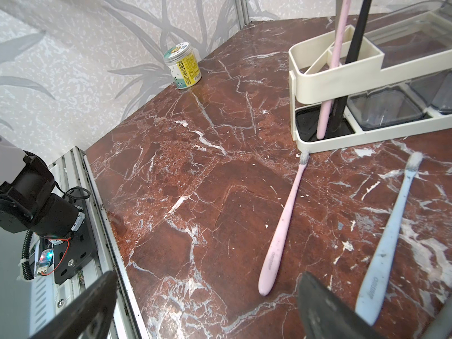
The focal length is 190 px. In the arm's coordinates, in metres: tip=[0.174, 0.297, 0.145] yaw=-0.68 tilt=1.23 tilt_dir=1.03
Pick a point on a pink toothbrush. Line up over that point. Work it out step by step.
Pink toothbrush: pixel (284, 223)
Where the gripper would land: (256, 319)
Error right in the picture: about 0.048 m
Error up in the picture: about 0.084 m
Picture right, in the arm's axes = (cos(yaw), sin(yaw)) = (cos(-0.68), sin(-0.68)) = (0.778, -0.629)
Picture up, in the arm's axes = (-sin(yaw), cos(yaw)) = (0.629, 0.778)
Move = error right * picture right + error up * picture up = 0.048 * (0.778, -0.629) + 0.084 * (0.629, 0.778) = (0.090, 0.035) m
New position = tip + move = (0.174, 0.297) + (0.090, 0.035) = (0.264, 0.332) m
Distance to move = sqrt(0.090^2 + 0.035^2) = 0.097 m
Lined up before moving (within 0.02 m)? 0.097 >= 0.02, so no
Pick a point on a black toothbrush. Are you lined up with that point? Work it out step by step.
Black toothbrush: pixel (351, 58)
Where the gripper would land: (256, 319)
Error right in the picture: about 0.157 m
Error up in the picture: about 0.199 m
Picture right, in the arm's axes = (cos(yaw), sin(yaw)) = (cos(-0.68), sin(-0.68)) = (0.778, -0.629)
Picture up, in the arm's axes = (-sin(yaw), cos(yaw)) = (0.629, 0.778)
Move = error right * picture right + error up * picture up = 0.157 * (0.778, -0.629) + 0.199 * (0.629, 0.778) = (0.247, 0.056) m
New position = tip + move = (0.174, 0.297) + (0.247, 0.056) = (0.421, 0.353) m
Distance to move = sqrt(0.247^2 + 0.056^2) = 0.253 m
Lined up (within 0.02 m)? 0.253 >= 0.02, so no
